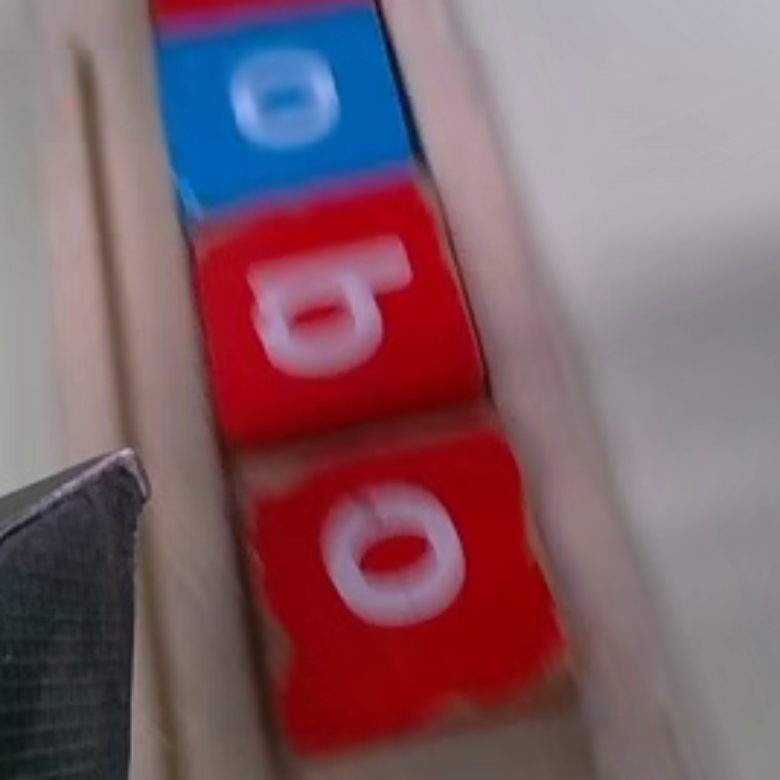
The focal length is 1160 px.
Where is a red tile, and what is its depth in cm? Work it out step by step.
Location: (400, 577)
Endpoints: (372, 448), (431, 724)
Apparent size = sqrt((431 - 372)^2 + (724 - 448)^2) = 282 px
Actual size ≈ 2.9 cm
Depth = focal length * actual size / apparent size = 1160 * 2.9 / 282 = 11.9 cm
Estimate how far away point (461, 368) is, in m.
0.129
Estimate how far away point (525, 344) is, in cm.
13.9
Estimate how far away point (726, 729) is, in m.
0.120
